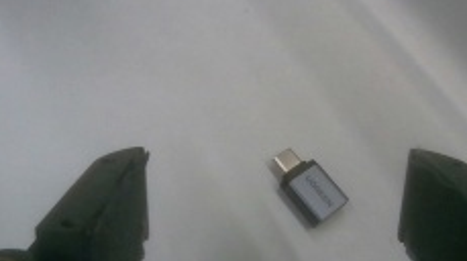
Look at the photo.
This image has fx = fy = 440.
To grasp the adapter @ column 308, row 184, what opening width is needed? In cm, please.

I'd estimate 1.4 cm.

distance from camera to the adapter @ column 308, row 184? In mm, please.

It's roughly 144 mm from the lens.

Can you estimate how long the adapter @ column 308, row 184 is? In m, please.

Roughly 0.026 m at its longest.

